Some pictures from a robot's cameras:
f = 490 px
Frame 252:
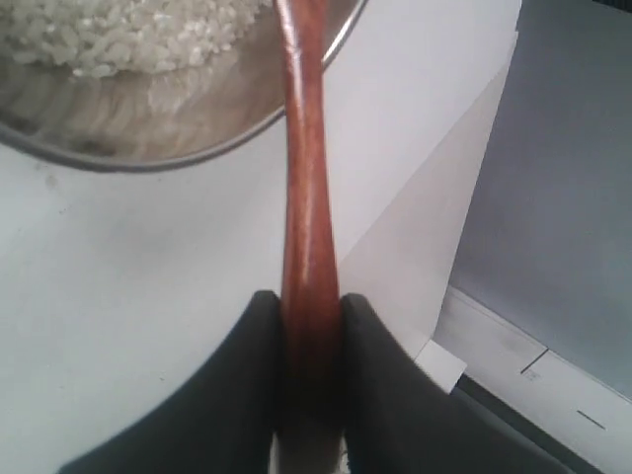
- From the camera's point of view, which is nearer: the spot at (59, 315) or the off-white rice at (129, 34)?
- The off-white rice at (129, 34).
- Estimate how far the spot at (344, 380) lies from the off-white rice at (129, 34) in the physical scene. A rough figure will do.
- 104 mm.
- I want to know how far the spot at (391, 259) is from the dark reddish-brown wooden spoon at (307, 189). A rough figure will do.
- 513 mm.
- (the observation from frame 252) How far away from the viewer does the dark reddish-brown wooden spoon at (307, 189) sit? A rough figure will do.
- 103 mm.
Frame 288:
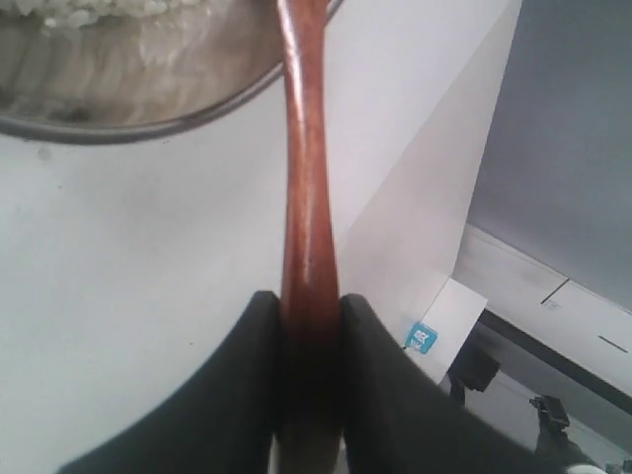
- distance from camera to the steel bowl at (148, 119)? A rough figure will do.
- 196 mm.
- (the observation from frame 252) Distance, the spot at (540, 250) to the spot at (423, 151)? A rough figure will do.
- 1092 mm.
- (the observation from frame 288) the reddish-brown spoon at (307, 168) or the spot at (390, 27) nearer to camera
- The reddish-brown spoon at (307, 168).
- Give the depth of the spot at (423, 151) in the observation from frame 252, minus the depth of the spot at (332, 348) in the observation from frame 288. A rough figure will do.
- 407 mm.
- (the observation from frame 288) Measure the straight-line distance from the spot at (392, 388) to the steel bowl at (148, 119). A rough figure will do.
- 157 mm.
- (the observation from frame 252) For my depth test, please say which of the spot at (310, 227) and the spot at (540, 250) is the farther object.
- The spot at (540, 250).
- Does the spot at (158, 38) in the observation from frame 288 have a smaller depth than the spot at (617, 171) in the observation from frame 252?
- Yes.
